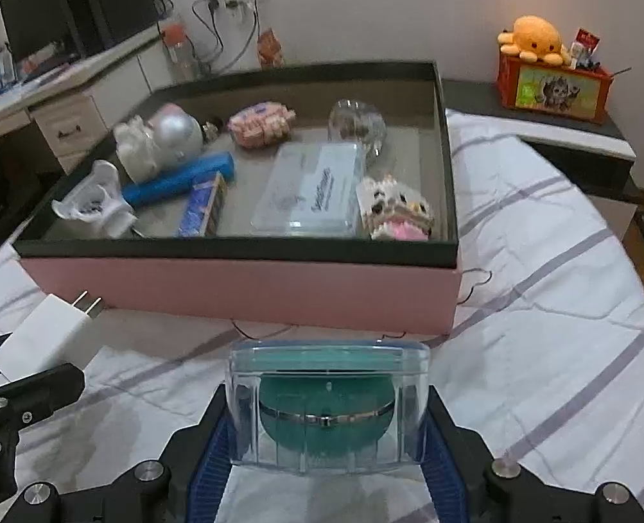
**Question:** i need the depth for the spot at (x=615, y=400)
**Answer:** About 14.2 centimetres.

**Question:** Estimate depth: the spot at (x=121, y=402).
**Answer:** About 18.4 centimetres.

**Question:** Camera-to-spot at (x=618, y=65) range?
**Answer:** About 92.7 centimetres.

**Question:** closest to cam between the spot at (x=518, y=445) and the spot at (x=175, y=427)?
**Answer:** The spot at (x=518, y=445).

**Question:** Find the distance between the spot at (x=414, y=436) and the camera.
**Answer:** About 8.8 centimetres.

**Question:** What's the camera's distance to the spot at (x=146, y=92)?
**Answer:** About 114.2 centimetres.

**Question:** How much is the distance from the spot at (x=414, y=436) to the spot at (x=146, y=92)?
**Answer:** About 136.0 centimetres.

